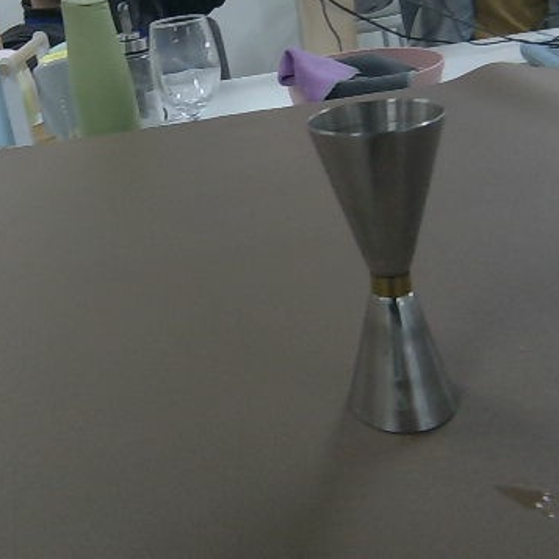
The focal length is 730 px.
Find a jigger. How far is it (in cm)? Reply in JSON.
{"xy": [378, 144], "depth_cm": 22.9}
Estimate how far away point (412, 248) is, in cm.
25.9
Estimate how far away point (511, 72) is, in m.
0.70
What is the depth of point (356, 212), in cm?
25.0
